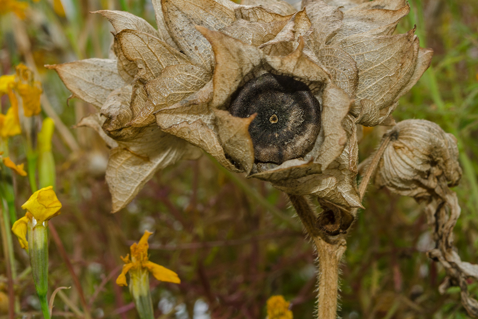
**How far back from the lens is the black disc of seeds, in inches?**
4.9

**In this picture, how far from the camera is the dried seed pod at x=250, y=83, in inches?**
4.9

**How long would a straight line from the black disc of seeds at x=278, y=116 to the spot at pixel x=324, y=275 be, in inches?**
1.1

**i need the depth for the spot at pixel x=158, y=142
Give it in inches.**
5.3

**For this image, determine the depth of the spot at pixel x=304, y=71. Give it in inches.**
4.7

